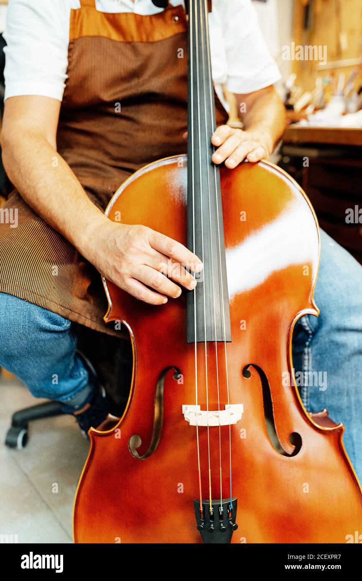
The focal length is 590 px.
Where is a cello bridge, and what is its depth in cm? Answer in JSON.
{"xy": [213, 415], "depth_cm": 89.4}
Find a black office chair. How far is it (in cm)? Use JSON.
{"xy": [107, 372], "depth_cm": 141.7}
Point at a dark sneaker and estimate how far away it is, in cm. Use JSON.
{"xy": [93, 412], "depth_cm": 135.2}
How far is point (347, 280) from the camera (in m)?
1.138
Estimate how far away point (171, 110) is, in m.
1.255
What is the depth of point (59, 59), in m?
1.159
